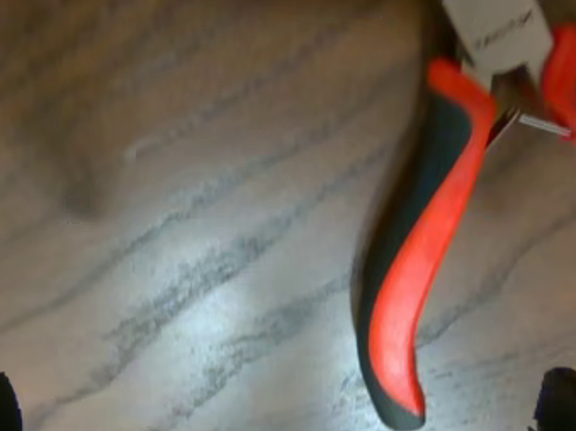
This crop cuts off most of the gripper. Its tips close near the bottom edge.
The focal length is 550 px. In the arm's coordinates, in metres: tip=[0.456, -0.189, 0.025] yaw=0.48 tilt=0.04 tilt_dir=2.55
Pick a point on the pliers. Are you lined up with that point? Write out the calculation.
Pliers: pixel (512, 44)
Where the gripper would land: (269, 308)
Offset right in the image ≈ 0.039 m
Offset up in the image ≈ 0.060 m
Image right, in the arm's axes = (cos(yaw), sin(yaw)) = (cos(0.48), sin(0.48)) = (0.887, 0.462)
Image up, in the arm's axes = (-sin(yaw), cos(yaw)) = (-0.462, 0.887)
Move = offset right × image right + offset up × image up = 0.039 × (0.887, 0.462) + 0.060 × (-0.462, 0.887) = (0.007, 0.071) m
New position = tip + move = (0.456, -0.189) + (0.007, 0.071) = (0.463, -0.118) m
Distance to move = √(0.007² + 0.071²) = 0.071 m
Lined up (within 0.02 m)? 0.071 ≥ 0.02, so no
